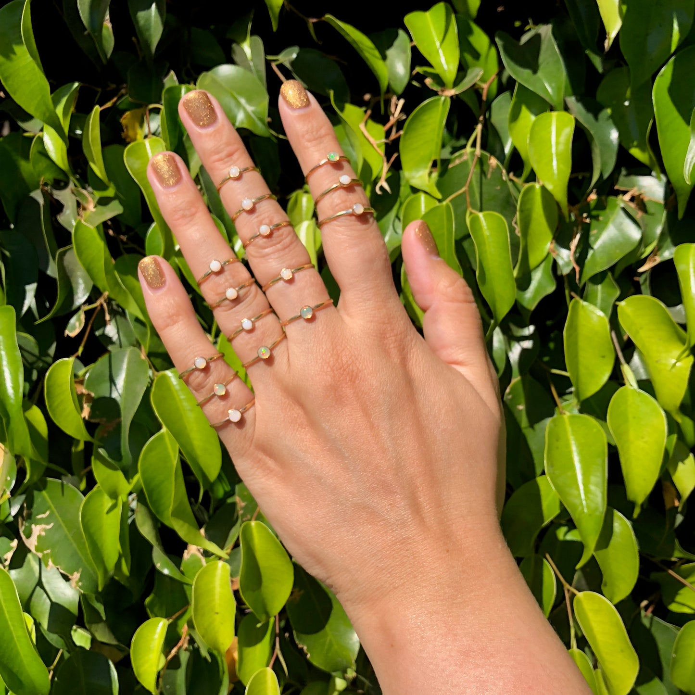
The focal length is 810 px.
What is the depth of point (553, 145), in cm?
27.4
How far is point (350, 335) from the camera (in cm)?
27.0
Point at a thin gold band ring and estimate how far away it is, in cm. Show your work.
Location: (286, 275)
Endpoints: (260, 287), (312, 262)
Size in pixels = sqrt((312 - 260)**2 + (287 - 262)**2) = 58 px
Physical size ~ 1.9 cm
Distance from the camera = focal length * physical size / size in pixels = 810 * 1.9 / 58 = 26.5 cm
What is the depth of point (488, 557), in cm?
26.2
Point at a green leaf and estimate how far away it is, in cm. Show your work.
Location: (579, 473)
Endpoints: (569, 415), (590, 556)
Size in pixels = sqrt((590 - 569)**2 + (556 - 415)**2) = 143 px
Physical size ~ 4.9 cm
Distance from the camera = focal length * physical size / size in pixels = 810 * 4.9 / 143 = 27.8 cm
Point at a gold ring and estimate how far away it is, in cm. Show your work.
Location: (343, 212)
Endpoints: (316, 222), (373, 208)
Size in pixels = sqrt((373 - 316)**2 + (222 - 208)**2) = 59 px
Physical size ~ 1.9 cm
Distance from the camera = focal length * physical size / size in pixels = 810 * 1.9 / 59 = 26.1 cm
